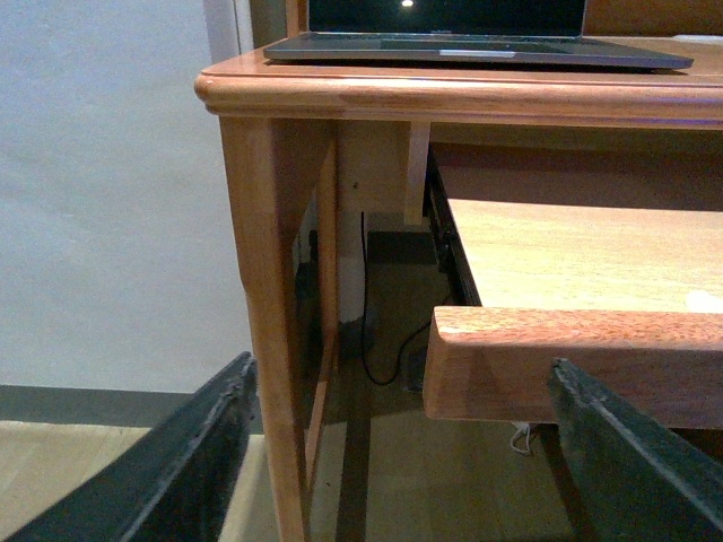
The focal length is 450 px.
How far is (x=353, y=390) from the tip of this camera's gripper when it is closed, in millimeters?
992

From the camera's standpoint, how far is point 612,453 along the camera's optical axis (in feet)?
0.26

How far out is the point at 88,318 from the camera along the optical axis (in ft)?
2.62

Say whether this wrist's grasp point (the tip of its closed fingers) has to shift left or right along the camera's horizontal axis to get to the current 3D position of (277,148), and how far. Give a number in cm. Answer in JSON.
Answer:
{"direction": "left", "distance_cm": 7.1}

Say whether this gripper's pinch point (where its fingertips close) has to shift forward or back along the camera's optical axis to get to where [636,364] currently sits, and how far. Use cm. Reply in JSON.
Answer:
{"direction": "forward", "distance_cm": 6.8}

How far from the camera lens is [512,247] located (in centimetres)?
26.3

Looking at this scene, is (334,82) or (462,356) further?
(334,82)

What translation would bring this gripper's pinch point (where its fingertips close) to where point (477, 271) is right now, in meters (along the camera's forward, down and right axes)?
(0.136, -0.024, 0.053)

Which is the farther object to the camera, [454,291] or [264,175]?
[264,175]

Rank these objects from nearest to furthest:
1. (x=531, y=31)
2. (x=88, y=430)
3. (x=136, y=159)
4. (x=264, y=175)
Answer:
(x=264, y=175) < (x=531, y=31) < (x=136, y=159) < (x=88, y=430)

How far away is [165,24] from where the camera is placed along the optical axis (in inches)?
21.84

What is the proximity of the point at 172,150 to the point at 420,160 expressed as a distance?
444 millimetres

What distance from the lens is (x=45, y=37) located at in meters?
0.57

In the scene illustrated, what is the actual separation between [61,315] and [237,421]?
0.88 metres

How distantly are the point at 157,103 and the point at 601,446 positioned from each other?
66.5 cm

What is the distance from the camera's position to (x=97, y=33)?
0.56 meters

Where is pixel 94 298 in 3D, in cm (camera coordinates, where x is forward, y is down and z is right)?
(77.5, 3.7, -46.2)

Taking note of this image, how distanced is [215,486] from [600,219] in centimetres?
29.9

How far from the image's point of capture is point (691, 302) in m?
0.22

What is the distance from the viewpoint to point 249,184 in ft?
1.12

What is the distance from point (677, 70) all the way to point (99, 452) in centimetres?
108.4

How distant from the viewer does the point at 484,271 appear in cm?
23.8

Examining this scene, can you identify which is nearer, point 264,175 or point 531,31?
point 264,175

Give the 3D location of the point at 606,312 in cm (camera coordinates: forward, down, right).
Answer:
(18.0, 1.4, 9.9)

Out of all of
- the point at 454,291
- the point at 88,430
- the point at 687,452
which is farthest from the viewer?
the point at 88,430

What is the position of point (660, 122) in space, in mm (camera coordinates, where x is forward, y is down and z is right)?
(287, -100, 193)

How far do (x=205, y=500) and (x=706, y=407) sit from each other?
0.19 m
